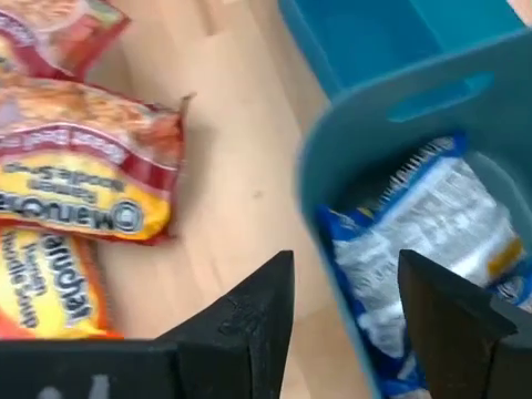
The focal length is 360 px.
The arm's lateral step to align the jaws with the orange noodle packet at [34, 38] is 0.199 m left.
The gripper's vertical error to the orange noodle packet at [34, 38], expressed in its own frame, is 0.074 m up.
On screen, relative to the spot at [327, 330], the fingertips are higher.
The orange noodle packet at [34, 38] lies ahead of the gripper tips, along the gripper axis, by 0.163 m.
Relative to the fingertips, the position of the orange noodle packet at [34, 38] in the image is higher.
